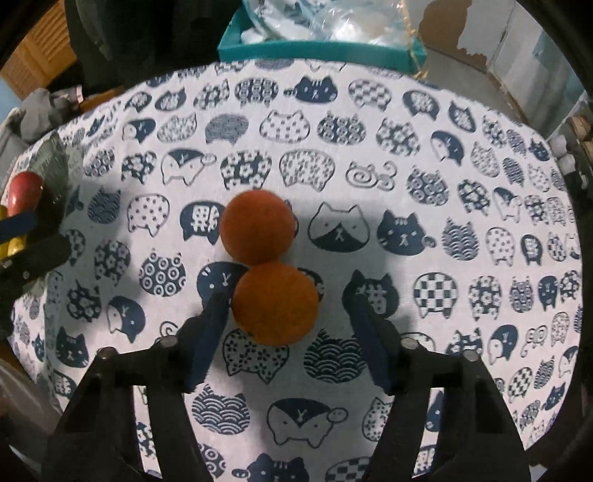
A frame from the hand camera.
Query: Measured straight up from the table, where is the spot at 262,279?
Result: About 34 mm.
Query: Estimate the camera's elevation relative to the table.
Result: About 146 mm.
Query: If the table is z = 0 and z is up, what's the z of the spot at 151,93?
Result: About 16 mm.
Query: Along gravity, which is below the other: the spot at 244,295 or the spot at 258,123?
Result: The spot at 258,123.
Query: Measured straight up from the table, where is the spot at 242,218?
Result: About 35 mm.
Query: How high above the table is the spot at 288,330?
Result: About 35 mm.
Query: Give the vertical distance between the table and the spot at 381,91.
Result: About 20 mm.
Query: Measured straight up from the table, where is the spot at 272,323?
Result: About 37 mm.
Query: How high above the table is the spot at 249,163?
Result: About 0 mm.
